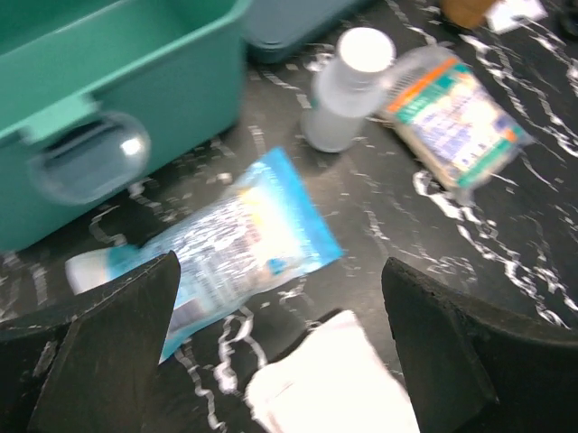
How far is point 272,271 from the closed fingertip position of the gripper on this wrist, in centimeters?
10.3

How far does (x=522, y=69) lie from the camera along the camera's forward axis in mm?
327

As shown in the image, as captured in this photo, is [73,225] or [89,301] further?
[73,225]

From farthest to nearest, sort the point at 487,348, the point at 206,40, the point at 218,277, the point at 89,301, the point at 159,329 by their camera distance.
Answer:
the point at 218,277
the point at 206,40
the point at 159,329
the point at 89,301
the point at 487,348

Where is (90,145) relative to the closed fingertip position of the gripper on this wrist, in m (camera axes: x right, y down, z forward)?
(-0.086, -0.053, 0.013)

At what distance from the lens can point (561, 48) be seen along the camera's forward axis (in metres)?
0.337

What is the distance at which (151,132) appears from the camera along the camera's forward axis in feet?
0.685

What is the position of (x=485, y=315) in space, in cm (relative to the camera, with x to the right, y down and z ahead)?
(4.9, 2.3, 8.4)

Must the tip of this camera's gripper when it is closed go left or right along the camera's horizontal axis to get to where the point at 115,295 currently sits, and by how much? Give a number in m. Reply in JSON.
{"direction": "left", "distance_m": 0.045}

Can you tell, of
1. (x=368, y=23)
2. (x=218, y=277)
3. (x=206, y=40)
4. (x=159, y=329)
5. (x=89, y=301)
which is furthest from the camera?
(x=368, y=23)

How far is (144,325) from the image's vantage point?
11.4 centimetres

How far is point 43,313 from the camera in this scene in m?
0.086

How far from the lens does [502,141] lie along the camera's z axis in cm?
28.5

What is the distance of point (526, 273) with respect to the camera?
0.949 feet

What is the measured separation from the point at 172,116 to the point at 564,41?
1.240ft

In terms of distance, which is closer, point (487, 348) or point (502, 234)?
point (487, 348)

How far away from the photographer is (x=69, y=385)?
0.248 feet

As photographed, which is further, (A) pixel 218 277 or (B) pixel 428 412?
(A) pixel 218 277

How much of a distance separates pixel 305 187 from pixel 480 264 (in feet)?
0.512

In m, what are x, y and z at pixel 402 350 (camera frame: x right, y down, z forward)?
(0.042, 0.046, 0.123)

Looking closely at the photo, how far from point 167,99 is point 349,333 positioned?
197 mm

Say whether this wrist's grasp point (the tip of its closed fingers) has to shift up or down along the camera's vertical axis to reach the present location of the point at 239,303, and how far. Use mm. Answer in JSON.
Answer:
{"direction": "down", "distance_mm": 41}

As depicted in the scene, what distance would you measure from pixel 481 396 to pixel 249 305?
0.655 feet

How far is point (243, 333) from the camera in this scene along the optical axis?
25.6 centimetres

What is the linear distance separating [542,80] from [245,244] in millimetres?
316

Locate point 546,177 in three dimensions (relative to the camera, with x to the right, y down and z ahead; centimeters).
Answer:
(23.3, -3.7, 30.9)

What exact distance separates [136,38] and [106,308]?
271 millimetres
